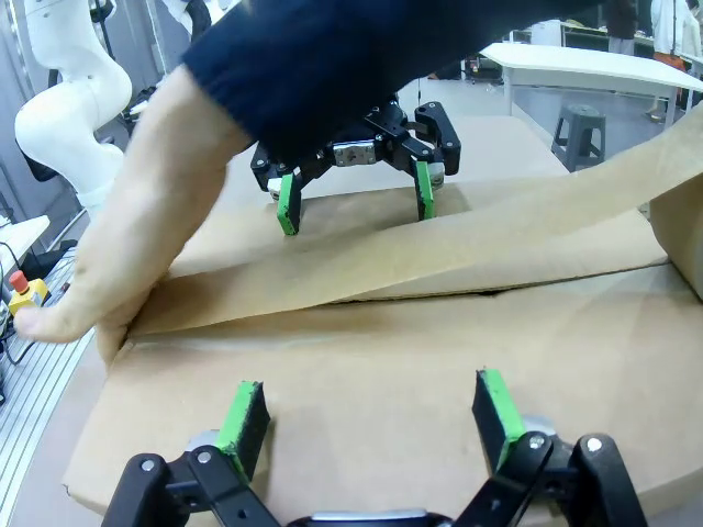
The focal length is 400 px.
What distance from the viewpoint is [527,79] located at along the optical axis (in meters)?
1.183

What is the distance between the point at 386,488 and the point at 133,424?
0.418 feet

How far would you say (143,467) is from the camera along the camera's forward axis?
0.087 m

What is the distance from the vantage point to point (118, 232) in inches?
6.90

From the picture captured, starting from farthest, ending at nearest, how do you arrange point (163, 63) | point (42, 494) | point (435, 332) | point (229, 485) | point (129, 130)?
point (163, 63)
point (129, 130)
point (42, 494)
point (435, 332)
point (229, 485)

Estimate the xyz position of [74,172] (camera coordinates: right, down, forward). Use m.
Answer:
(-0.442, -0.159, 0.511)

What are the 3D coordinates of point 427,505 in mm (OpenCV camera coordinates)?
(24, 76, 113)

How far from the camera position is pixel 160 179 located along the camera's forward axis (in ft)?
0.559

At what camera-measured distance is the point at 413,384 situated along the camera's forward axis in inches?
5.99

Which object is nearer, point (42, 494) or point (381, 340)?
point (381, 340)

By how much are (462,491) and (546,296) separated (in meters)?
0.123

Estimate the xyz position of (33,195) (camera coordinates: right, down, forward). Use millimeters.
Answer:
(-2487, -601, 2354)

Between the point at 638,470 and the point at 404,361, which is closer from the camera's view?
the point at 638,470

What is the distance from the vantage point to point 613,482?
0.226 feet

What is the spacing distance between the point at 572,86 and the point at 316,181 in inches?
45.46

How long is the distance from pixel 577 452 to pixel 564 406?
54 mm

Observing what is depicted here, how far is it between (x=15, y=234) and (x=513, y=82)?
5.207ft

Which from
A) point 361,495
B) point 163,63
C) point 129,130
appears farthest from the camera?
point 163,63

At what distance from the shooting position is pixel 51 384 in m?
0.505

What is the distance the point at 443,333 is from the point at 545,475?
0.101 meters

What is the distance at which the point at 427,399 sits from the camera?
146mm

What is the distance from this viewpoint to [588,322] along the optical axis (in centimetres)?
16.2

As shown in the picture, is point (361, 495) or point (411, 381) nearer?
point (361, 495)
